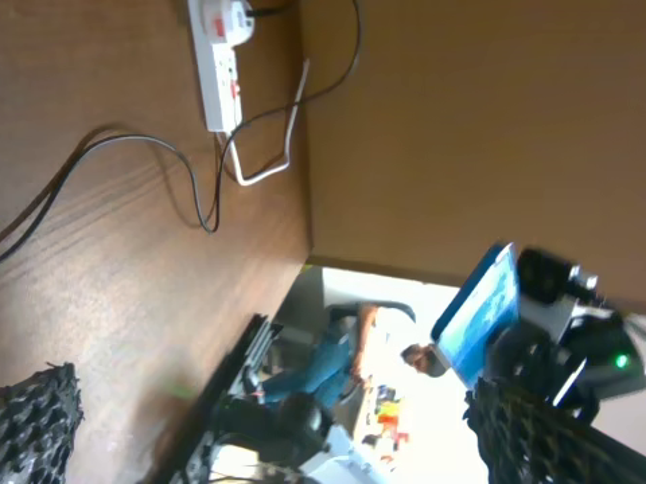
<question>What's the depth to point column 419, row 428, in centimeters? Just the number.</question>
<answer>306.9</answer>
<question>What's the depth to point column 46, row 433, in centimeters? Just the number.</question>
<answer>7.6</answer>
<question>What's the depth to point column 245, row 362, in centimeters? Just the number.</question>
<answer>67.1</answer>
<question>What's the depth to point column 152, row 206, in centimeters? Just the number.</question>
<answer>44.7</answer>
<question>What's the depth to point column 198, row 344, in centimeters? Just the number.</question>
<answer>56.8</answer>
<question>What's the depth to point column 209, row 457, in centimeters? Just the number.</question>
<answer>55.4</answer>
